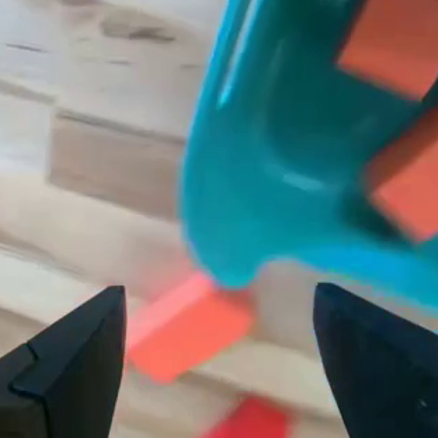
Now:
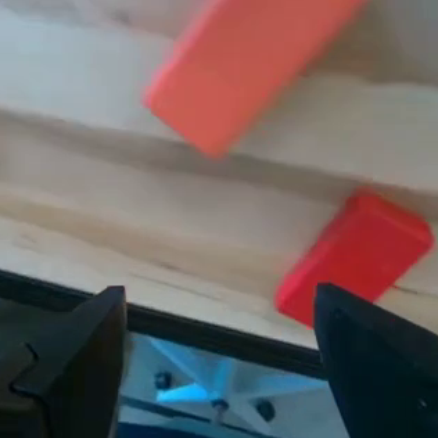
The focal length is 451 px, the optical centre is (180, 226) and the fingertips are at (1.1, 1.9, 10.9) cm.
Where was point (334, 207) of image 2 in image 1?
[231, 403]
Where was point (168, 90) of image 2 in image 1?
[143, 346]
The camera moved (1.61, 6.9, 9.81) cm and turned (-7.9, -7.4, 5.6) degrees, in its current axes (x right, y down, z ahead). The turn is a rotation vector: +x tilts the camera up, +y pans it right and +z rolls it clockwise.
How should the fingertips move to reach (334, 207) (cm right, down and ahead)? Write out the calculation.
Match in image 1: (231, 403)
Lens distortion: small
With the camera's turn undone = (231, 403) rotated by (7.9, 7.4, -5.6) degrees = (302, 330)
Disparity in y = 330 − 207 = 123 px
Pixels from centre = 330 − 226 = 104 px
Depth = (focal length × move down − pixels from centre × move ahead) / disparity = (451 × 6.9 − 104 × 9.81) / 123 = (3111.9 − 1020.24) / 123 = 2091.66 / 123 = 17.0 cm
Right of the camera = (x − centre x) × depth / focal length = (334 − 180) × 17.0 / 451 = 5.8 cm
Down from the camera = (y − centre y) × depth / focal length = (207 − 226) × 17.0 / 451 = -0.7 cm
Offset = (right, down, depth) − fingertips = (5.8, -0.7, 17.0) − (1.1, 1.9, 10.9) = (4.7, -2.6, 6.1) cm
Would the fingertips close on that exact spot? no
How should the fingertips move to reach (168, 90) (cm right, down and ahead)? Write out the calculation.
Match in image 1: (143, 346)
Lens distortion: small
With the camera's turn undone = (143, 346) rotated by (7.9, 7.4, -5.6) degrees = (210, 281)
Disparity in y = 281 − 90 = 191 px
Pixels from centre = 281 − 226 = 55 px
Depth = (focal length × move down − pixels from centre × move ahead) / disparity = (451 × 6.9 − 55 × 9.81) / 191 = (3111.9 − 539.55) / 191 = 2572.35 / 191 = 13.5 cm
Right of the camera = (x − centre x) × depth / focal length = (168 − 180) × 13.5 / 451 = -0.4 cm
Down from the camera = (y − centre y) × depth / focal length = (90 − 226) × 13.5 / 451 = -4.1 cm
Offset = (right, down, depth) − fingertips = (-0.4, -4.1, 13.5) − (1.1, 1.9, 10.9) = (-1.5, -6.0, 2.6) cm
Would the fingertips close on that exact spot? no
